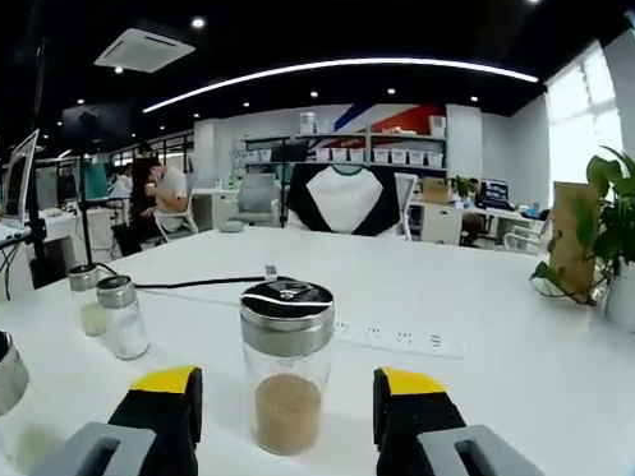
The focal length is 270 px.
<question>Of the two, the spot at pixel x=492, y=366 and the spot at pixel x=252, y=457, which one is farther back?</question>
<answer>The spot at pixel x=492, y=366 is further away.</answer>
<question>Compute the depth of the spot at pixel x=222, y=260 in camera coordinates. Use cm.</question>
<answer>It's about 58.6 cm away.</answer>
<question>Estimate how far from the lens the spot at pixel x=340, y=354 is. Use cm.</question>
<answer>27.6 cm from the camera.</answer>
